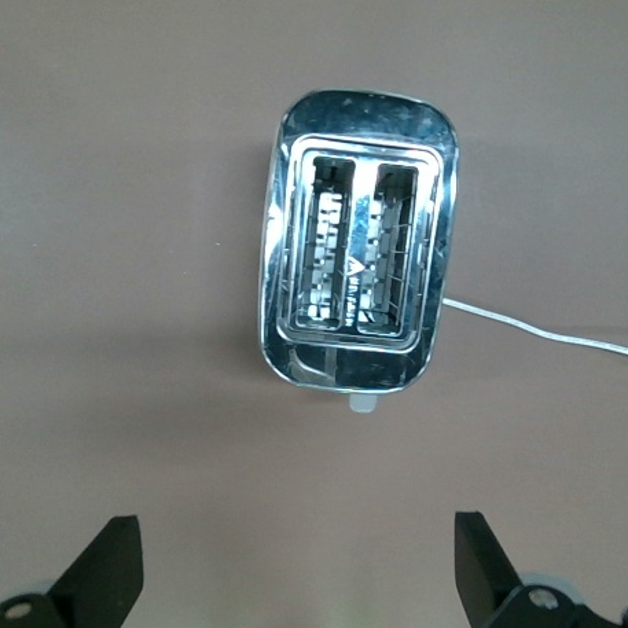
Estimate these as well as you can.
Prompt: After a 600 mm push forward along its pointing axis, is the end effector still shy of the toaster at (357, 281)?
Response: nope

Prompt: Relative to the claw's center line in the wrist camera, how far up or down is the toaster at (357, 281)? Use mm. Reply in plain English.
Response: Should be 67 mm up.

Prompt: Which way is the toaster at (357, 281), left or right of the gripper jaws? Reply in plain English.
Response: For the toaster at (357, 281), it's right.

